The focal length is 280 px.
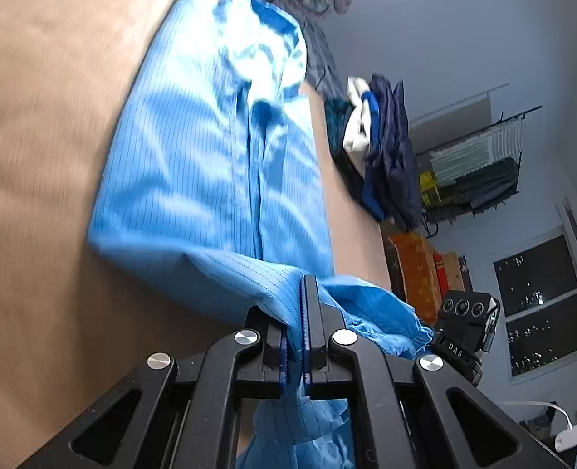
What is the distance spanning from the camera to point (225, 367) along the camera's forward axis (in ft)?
0.23

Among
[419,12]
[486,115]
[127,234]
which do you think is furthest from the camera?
[486,115]

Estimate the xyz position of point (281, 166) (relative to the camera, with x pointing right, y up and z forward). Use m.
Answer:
(-0.010, 0.093, 0.374)

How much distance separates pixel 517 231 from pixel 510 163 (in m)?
1.42

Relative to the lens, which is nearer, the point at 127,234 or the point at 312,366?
the point at 312,366

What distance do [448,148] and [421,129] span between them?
50.3 centimetres

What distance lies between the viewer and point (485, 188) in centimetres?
221.5

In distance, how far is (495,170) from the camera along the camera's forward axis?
2.17 metres

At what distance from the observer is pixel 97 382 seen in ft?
0.44

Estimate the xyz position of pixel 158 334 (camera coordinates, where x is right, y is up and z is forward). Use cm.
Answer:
(-9.8, -7.8, 18.9)

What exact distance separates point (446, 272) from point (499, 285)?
1.82 meters

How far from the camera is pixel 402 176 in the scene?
0.54 m

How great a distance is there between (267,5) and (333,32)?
1456 millimetres

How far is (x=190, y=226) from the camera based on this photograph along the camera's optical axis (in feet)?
0.75

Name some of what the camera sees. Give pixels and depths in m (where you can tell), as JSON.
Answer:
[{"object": "blue coat", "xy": [211, 179], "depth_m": 0.267}, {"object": "brown bed", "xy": [20, 152]}]

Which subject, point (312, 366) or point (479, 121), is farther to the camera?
point (479, 121)

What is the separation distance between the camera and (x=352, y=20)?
56.62 inches

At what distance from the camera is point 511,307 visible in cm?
286.2
